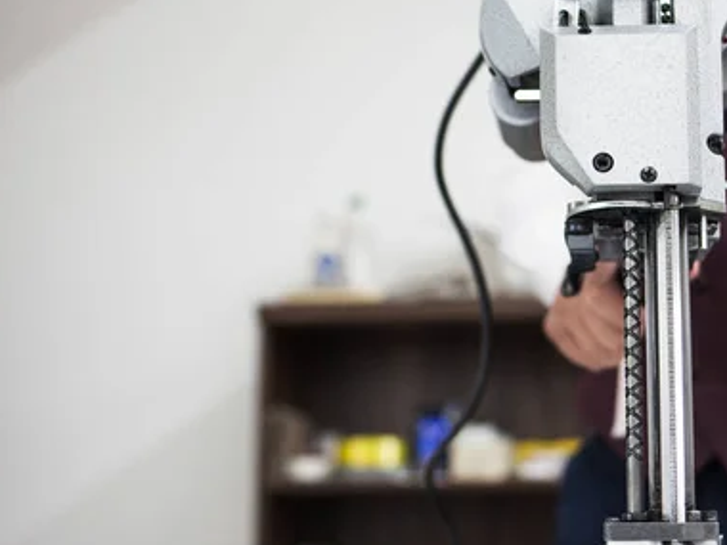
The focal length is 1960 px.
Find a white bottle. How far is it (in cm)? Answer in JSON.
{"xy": [358, 247], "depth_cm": 351.7}
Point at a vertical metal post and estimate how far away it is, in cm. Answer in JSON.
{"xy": [674, 415], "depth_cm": 133.6}
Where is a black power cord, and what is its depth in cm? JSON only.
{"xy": [483, 347], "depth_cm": 165.0}
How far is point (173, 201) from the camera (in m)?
3.668
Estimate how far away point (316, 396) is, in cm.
352.1
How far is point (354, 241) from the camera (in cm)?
356.9
